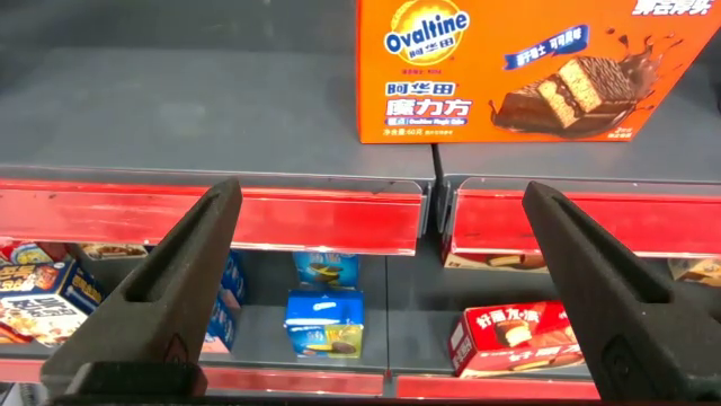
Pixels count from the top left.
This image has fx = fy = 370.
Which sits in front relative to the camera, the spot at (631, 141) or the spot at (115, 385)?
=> spot at (115, 385)
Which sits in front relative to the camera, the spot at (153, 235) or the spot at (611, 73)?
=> spot at (611, 73)
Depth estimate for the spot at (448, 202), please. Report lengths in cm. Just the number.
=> 21.4
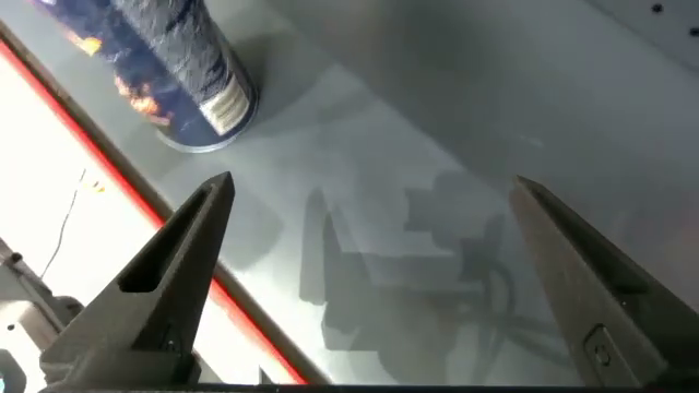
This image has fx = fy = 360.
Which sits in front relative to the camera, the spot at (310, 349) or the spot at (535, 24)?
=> spot at (310, 349)
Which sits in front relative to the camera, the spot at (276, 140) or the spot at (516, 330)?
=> spot at (516, 330)
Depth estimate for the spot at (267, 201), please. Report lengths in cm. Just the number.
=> 21.5
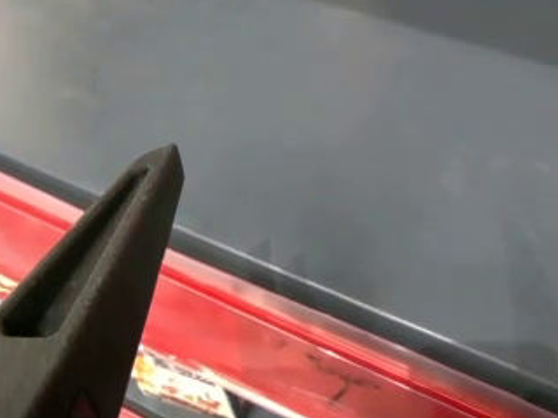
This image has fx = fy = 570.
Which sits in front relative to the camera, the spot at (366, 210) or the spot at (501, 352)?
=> spot at (501, 352)
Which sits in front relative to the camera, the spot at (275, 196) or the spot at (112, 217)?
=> spot at (112, 217)
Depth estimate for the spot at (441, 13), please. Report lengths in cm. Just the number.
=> 25.0
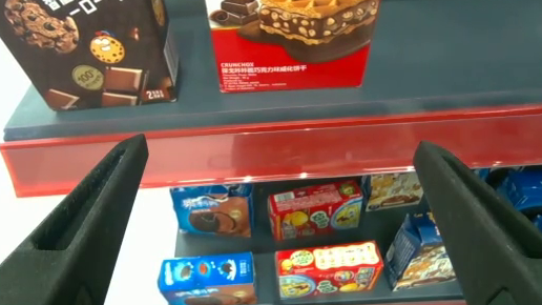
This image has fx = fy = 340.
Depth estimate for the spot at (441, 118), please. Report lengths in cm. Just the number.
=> 20.5
